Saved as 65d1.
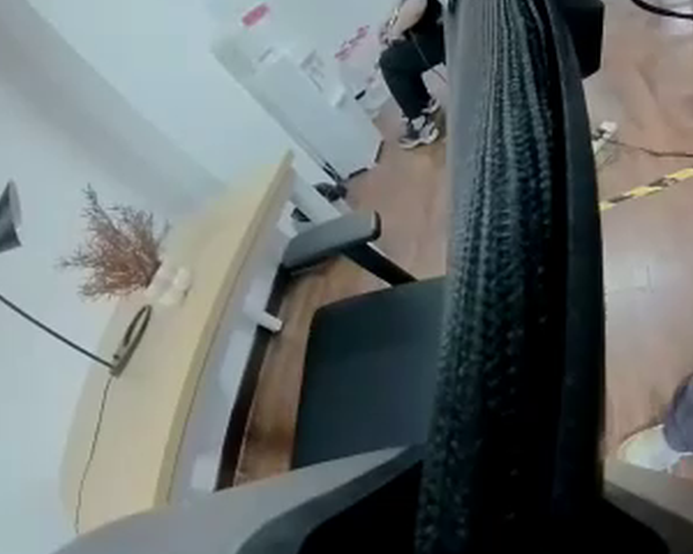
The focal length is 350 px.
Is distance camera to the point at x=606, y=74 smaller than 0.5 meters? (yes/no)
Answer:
no
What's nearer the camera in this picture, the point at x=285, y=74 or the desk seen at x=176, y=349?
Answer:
the desk seen at x=176, y=349
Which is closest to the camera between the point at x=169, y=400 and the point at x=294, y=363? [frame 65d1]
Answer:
the point at x=169, y=400
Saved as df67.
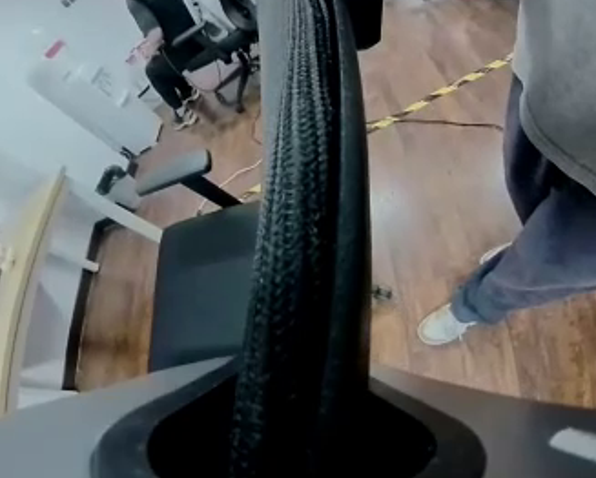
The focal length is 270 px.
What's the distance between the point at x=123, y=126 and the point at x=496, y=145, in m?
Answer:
2.38 meters
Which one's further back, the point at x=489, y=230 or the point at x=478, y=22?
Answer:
the point at x=478, y=22
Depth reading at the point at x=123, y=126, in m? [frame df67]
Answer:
1.82 meters
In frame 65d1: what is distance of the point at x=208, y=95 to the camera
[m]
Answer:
1.56 meters
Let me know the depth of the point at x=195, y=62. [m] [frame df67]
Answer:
1.41 meters
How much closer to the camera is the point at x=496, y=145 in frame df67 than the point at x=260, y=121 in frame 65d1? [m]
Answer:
0.82 meters
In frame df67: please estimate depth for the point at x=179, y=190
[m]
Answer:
1.63 meters
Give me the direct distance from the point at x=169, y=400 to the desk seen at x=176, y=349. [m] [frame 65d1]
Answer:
0.11 meters
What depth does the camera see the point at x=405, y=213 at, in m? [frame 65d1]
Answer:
1.65 meters
